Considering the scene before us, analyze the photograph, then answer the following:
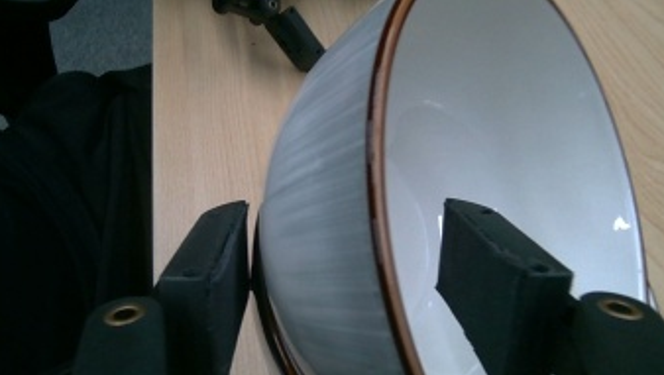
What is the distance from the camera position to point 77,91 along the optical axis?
0.964 ft

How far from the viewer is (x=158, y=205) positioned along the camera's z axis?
8.61 inches

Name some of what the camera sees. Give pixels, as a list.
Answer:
- white hollow (507, 114)

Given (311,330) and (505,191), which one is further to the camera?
(505,191)

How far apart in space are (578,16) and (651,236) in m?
0.170

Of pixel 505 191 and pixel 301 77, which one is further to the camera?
pixel 301 77

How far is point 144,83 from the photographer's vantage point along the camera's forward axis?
1.059 ft

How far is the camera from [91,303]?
0.231 m

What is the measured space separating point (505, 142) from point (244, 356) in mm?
139

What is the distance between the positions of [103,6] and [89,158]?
122.3cm

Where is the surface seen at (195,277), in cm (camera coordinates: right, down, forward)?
(-2.2, 1.4, 6.6)

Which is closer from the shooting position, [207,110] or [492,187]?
[492,187]

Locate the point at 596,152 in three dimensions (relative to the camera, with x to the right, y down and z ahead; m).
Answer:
(0.094, -0.013, 0.157)

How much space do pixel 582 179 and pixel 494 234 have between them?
0.098 m

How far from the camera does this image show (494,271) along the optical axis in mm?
77

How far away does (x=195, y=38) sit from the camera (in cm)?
28.3

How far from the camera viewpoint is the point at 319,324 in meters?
0.073

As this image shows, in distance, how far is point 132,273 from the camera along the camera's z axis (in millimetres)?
248
